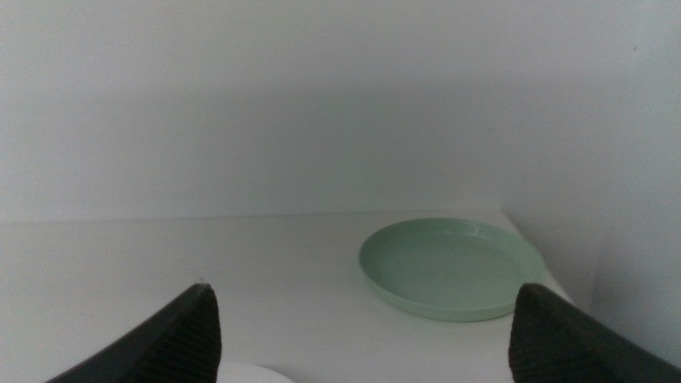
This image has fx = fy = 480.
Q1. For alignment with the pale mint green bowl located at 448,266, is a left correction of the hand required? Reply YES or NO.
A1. NO.

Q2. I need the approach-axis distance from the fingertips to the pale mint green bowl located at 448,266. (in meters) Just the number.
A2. 0.364

